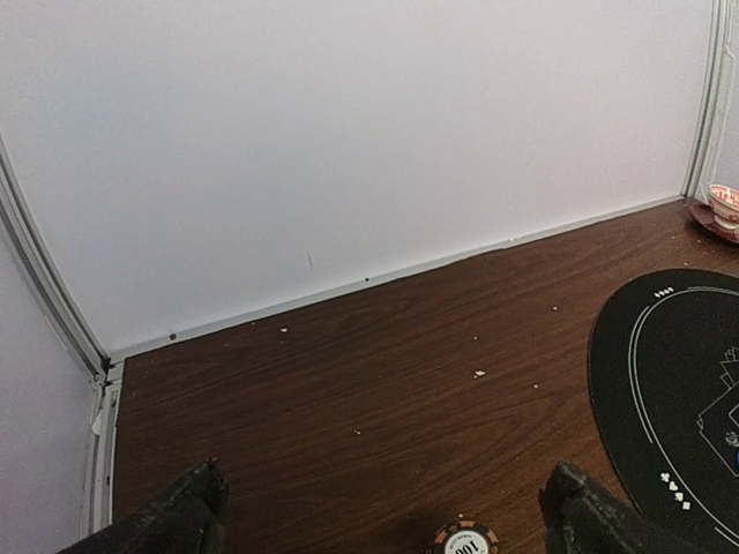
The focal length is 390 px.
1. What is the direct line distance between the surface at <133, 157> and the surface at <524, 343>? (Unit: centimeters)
around 44.1 cm
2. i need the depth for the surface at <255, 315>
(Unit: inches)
around 17.5 in
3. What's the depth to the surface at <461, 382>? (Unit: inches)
around 13.7 in
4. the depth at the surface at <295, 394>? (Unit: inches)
around 13.7 in
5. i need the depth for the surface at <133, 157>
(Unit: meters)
around 0.319 m
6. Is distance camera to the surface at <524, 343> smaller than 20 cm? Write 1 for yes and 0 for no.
0
